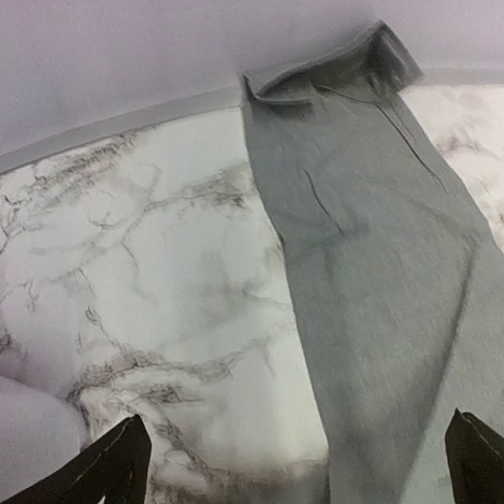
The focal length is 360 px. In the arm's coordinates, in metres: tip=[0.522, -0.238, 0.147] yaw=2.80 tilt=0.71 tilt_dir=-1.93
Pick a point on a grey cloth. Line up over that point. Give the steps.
Grey cloth: at (413, 307)
Spot straight below the gripper: (295, 394)
Offset right in the image ≈ 0.080 m
Offset up in the image ≈ 0.055 m
Image right, in the arm's axes = (cos(yaw), sin(yaw)) = (cos(2.80), sin(2.80)) = (-0.942, 0.335)
Image up, in the arm's axes = (-sin(yaw), cos(yaw)) = (-0.335, -0.942)
Move = offset right × image right + offset up × image up = 0.080 × (-0.942, 0.335) + 0.055 × (-0.335, -0.942) = (-0.094, -0.025) m
New position = tip + move = (0.522, -0.238) + (-0.094, -0.025) = (0.428, -0.263) m
Distance to move = √((-0.094)² + (-0.025)²) = 0.097 m
Lined up before moving (within 0.02 m)? 0.097 ≥ 0.02, so no
